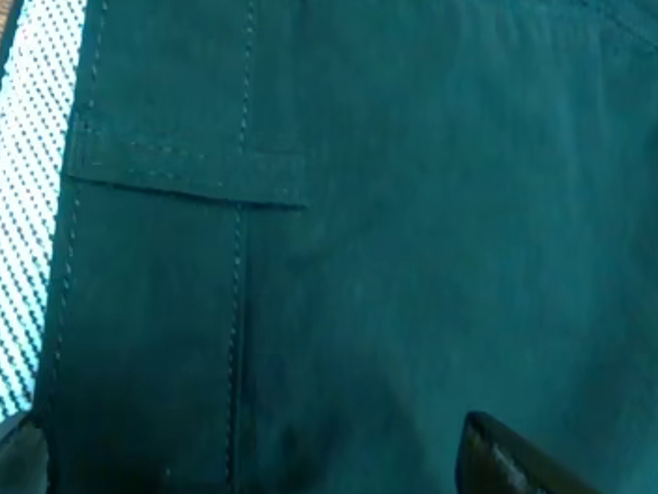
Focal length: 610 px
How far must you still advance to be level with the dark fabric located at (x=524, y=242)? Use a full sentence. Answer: The forward offset of the dark fabric located at (x=524, y=242) from the gripper's fingertips along the gripper's pointing direction is 3.6 inches.
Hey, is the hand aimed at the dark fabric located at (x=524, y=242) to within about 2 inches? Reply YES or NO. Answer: NO
